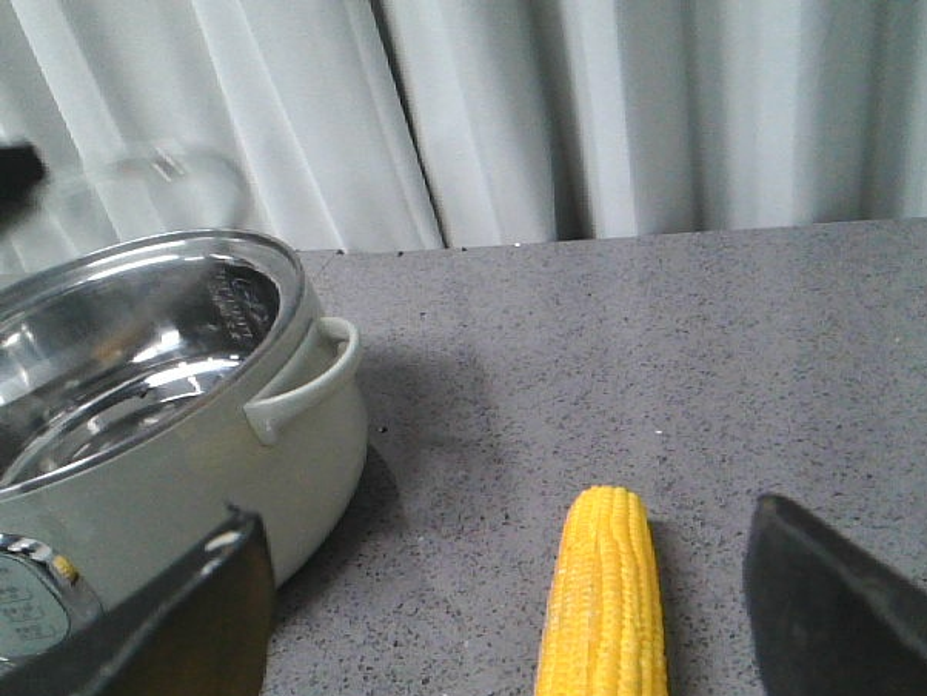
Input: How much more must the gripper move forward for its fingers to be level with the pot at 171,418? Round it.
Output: 20 cm
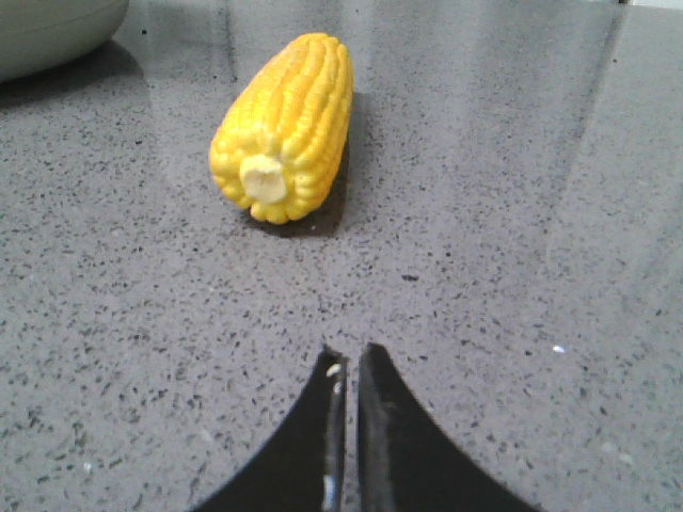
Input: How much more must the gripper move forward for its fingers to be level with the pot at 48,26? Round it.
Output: 23 cm
